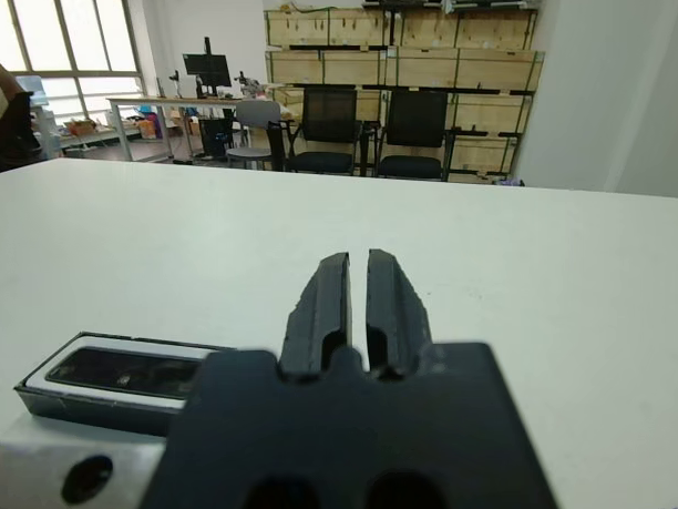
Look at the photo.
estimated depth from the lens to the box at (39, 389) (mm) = 174
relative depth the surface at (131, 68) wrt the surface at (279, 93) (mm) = 1487
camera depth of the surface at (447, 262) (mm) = 349
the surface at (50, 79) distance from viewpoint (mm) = 3578
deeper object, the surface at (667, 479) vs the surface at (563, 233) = surface at (563, 233)
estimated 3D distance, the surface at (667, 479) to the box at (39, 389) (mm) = 329
